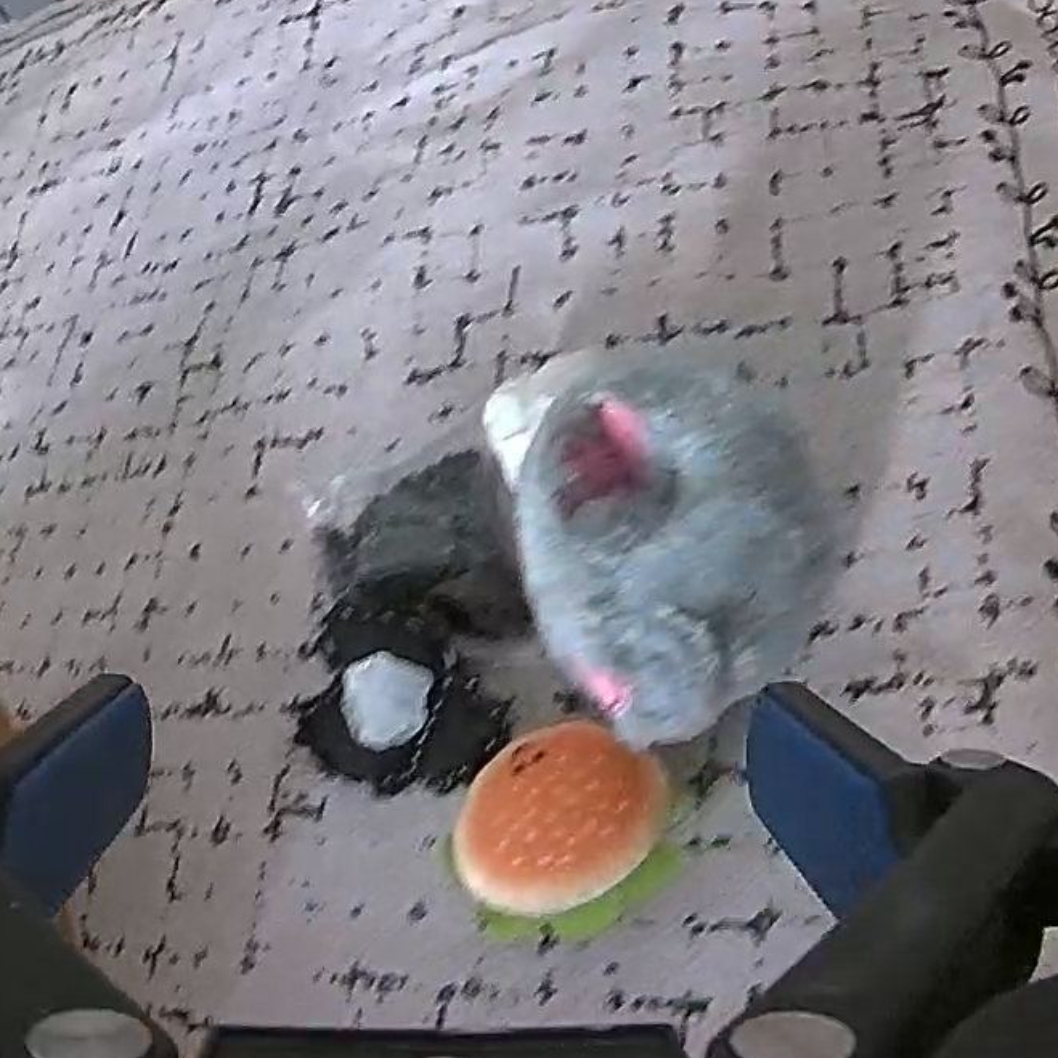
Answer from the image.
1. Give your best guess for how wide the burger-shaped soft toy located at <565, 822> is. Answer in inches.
Best guess: 2.3 inches.
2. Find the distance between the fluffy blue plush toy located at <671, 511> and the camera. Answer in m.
Somewhere near 0.292 meters.
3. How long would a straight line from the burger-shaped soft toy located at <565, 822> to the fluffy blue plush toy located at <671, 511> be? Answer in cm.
Close to 8.1 centimeters.
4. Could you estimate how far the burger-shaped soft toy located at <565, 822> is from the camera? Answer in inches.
Approximately 11.1 inches.
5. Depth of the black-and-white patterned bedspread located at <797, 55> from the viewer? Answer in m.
The depth is 0.446 meters.
